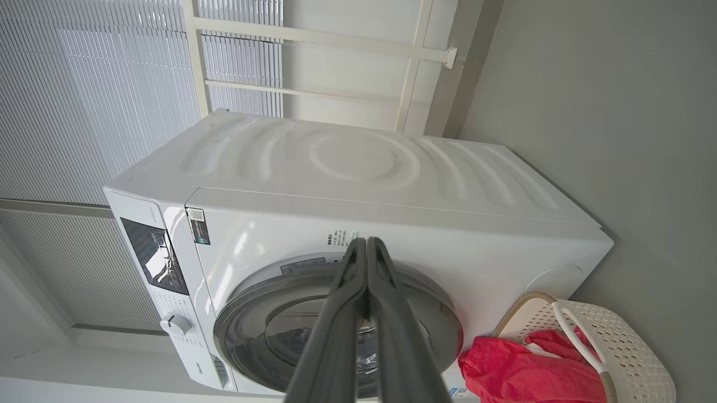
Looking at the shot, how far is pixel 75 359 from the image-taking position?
1.709m

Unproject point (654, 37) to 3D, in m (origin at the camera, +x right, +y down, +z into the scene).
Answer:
(0.468, -0.257, 0.405)

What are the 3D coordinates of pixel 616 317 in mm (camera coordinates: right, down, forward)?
(408, 186, 418)

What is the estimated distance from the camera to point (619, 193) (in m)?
0.452

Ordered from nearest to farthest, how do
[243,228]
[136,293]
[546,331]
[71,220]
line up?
1. [243,228]
2. [546,331]
3. [71,220]
4. [136,293]

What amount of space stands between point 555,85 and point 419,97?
0.619m

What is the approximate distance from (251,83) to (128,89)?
0.537m

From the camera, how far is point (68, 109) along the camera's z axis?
1.166m

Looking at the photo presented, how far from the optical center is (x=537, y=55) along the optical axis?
27.95 inches

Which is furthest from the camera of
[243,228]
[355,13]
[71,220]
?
[71,220]

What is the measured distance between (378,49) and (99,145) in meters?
1.354

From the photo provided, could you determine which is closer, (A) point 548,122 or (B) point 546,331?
(B) point 546,331

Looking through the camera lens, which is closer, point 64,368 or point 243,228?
point 243,228

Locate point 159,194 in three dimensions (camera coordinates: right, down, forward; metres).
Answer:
(-0.297, -0.008, 0.405)

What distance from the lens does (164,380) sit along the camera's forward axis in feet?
5.485

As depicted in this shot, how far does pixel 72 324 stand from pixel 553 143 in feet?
9.763

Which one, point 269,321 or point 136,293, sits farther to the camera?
point 136,293

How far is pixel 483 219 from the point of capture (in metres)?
0.449

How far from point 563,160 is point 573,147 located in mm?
33

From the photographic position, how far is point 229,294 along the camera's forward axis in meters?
0.492

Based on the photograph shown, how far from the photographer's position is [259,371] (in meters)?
0.593

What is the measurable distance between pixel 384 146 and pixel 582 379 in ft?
1.813

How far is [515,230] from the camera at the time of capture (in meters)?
0.432
